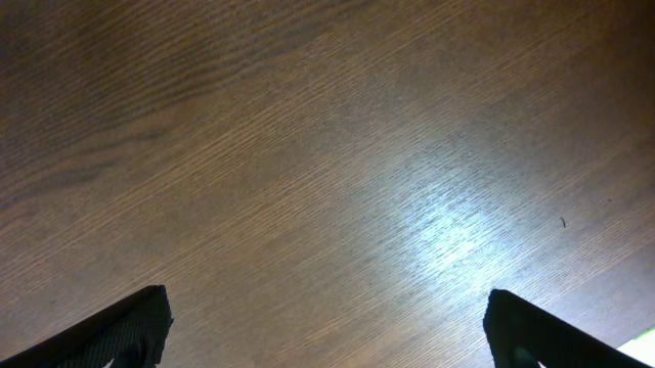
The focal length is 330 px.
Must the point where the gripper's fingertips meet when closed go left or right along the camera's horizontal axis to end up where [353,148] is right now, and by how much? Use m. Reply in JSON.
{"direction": "right", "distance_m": 0.020}

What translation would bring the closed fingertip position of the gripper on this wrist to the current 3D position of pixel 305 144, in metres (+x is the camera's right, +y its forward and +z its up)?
(-0.012, 0.126, 0.060)

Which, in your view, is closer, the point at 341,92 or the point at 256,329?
the point at 341,92

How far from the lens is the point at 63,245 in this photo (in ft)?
0.71

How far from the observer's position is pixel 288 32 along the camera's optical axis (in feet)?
0.66

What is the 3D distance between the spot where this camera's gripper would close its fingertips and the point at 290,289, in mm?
160

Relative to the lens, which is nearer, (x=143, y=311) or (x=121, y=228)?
(x=143, y=311)

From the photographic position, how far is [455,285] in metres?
0.27

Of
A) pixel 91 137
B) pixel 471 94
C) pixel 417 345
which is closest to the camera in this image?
pixel 91 137

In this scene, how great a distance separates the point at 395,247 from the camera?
0.820 feet

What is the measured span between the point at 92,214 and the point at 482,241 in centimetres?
27.9

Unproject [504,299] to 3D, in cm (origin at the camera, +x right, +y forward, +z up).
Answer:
(4.7, 8.6, -3.0)

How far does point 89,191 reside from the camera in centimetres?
20.9

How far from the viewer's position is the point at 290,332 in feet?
0.84

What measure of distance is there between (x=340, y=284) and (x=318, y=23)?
18.3cm

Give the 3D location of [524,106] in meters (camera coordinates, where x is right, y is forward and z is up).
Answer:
(0.143, 0.236, 0.054)

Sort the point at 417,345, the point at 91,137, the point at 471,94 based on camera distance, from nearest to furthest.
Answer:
the point at 91,137, the point at 471,94, the point at 417,345

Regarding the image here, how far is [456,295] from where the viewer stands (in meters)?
0.27

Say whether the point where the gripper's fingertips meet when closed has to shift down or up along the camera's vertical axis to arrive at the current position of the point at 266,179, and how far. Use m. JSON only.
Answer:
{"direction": "up", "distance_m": 0.037}

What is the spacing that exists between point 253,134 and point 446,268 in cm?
17.9

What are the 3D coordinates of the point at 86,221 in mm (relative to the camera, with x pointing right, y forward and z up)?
(-155, 214, -25)

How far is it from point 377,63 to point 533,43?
11.2 centimetres

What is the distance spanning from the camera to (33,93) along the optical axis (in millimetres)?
191

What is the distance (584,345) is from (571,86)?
9.43 inches

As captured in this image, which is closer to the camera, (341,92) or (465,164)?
(341,92)

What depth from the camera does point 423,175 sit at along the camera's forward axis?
0.781 feet

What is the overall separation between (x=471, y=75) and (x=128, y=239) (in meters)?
0.26
